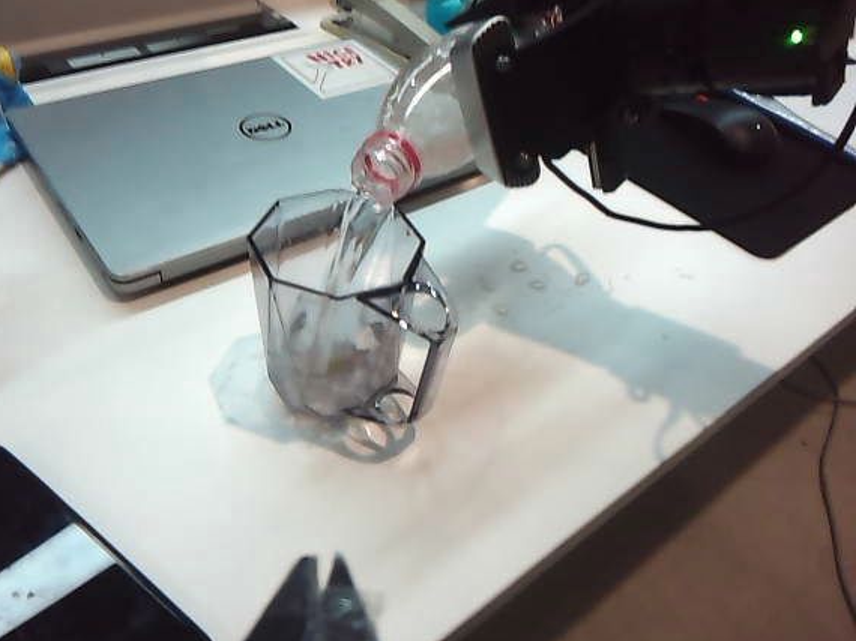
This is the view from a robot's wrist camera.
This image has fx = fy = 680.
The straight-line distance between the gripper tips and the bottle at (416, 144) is 260 mm.
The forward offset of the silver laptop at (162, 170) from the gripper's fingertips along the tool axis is 404 mm.
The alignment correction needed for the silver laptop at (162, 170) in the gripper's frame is 154 mm left and 67 mm down.
